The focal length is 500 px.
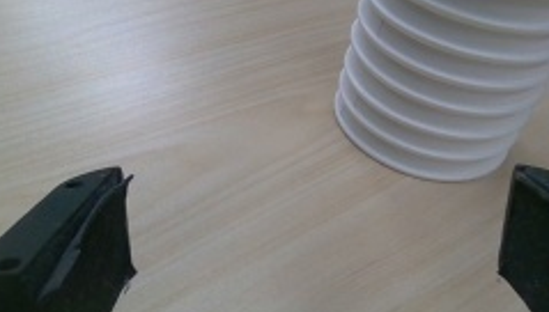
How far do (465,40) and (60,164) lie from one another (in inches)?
6.48

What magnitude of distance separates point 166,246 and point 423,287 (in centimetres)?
9.5

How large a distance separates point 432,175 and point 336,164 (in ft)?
0.14

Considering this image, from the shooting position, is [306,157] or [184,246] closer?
[184,246]

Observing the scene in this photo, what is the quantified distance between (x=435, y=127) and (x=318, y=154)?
5.3 centimetres

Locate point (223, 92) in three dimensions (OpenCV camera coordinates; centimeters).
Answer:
(-2.6, -3.2, 25.3)

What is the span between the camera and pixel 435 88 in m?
0.20

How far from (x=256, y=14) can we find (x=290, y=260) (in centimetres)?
18.4

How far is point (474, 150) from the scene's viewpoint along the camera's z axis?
0.21 meters

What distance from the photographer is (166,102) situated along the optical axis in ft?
0.79

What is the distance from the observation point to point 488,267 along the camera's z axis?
193 millimetres

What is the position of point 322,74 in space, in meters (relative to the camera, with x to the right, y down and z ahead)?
(0.027, -0.045, 0.275)

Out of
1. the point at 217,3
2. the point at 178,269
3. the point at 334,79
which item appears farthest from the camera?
the point at 217,3

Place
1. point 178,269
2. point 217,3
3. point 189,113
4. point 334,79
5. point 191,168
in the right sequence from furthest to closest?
1. point 217,3
2. point 334,79
3. point 189,113
4. point 191,168
5. point 178,269

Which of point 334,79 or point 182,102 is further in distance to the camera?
point 334,79

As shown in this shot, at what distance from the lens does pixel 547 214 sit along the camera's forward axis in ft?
0.27

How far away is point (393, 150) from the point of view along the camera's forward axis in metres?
0.22

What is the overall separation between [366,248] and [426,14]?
0.09m

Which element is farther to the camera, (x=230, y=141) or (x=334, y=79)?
(x=334, y=79)

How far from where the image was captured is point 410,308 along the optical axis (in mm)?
175

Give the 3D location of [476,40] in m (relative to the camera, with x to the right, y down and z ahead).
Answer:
(0.072, -0.041, 0.179)

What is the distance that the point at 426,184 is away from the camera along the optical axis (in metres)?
0.22

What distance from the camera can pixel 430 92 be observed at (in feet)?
0.65
